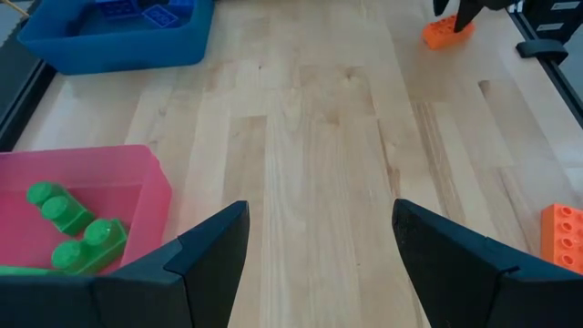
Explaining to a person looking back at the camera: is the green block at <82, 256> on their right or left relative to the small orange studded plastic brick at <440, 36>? right
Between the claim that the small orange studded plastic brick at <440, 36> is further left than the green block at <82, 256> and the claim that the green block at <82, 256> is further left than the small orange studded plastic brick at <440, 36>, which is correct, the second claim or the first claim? the second claim
